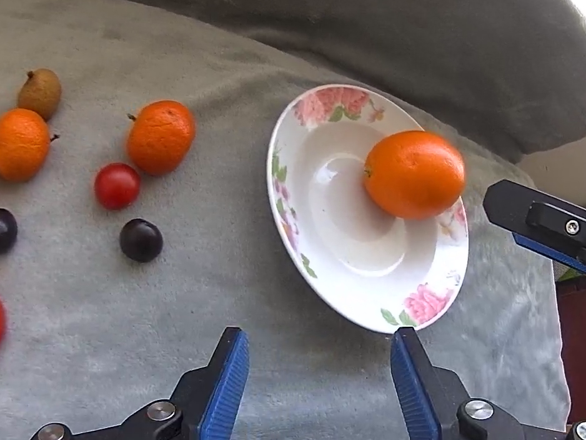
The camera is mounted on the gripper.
In reality, the large round orange at pixel <415, 173> is 0.071 m wide.
